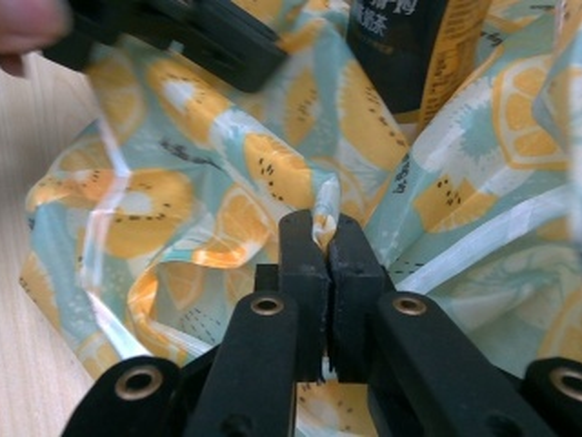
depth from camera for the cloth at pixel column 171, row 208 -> The depth is 0.145 meters.
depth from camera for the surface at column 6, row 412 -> The depth is 0.152 meters.
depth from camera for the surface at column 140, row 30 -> The depth is 0.137 meters.
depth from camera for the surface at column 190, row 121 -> The depth is 0.136 meters.
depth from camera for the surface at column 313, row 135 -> The depth is 0.148 meters.
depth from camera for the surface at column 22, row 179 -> The depth is 0.213 meters.
